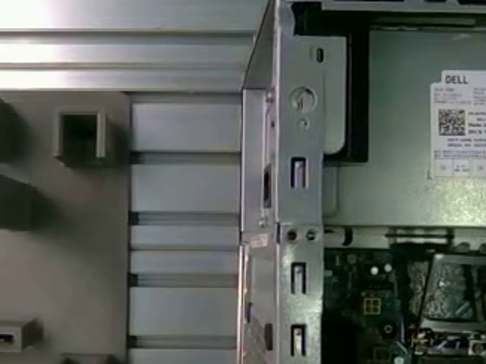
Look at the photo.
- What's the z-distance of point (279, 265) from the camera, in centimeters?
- 21.0 centimeters
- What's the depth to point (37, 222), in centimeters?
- 36.8 centimeters
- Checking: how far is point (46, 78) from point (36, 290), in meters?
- 0.139 meters
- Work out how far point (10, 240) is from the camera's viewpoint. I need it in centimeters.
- 36.5 centimeters
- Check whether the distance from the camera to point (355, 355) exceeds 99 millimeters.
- yes
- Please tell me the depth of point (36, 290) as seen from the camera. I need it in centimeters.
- 36.2 centimeters
